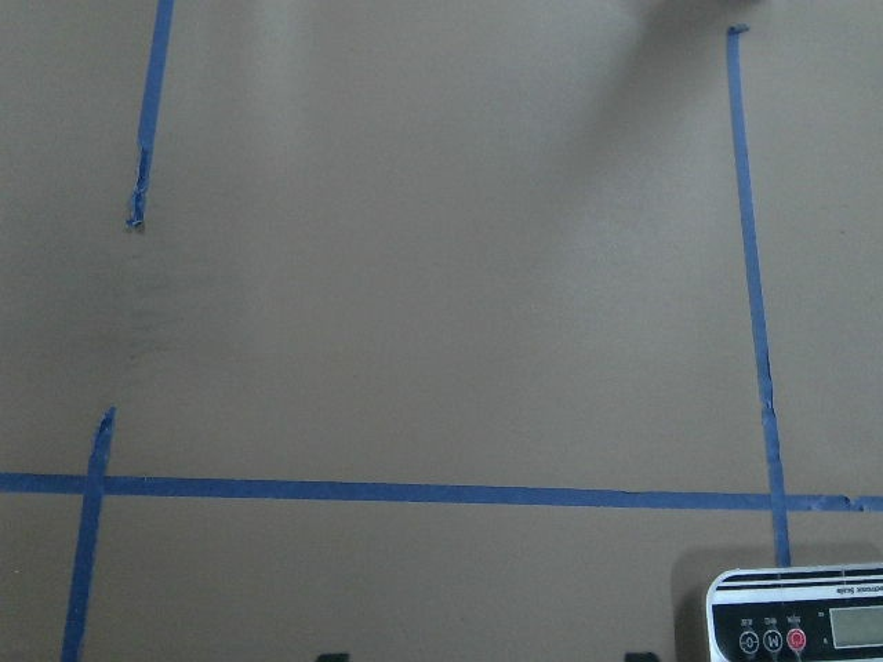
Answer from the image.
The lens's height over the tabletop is 38cm.
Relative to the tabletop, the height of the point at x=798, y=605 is 2cm.
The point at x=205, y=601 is 0cm above the tabletop.
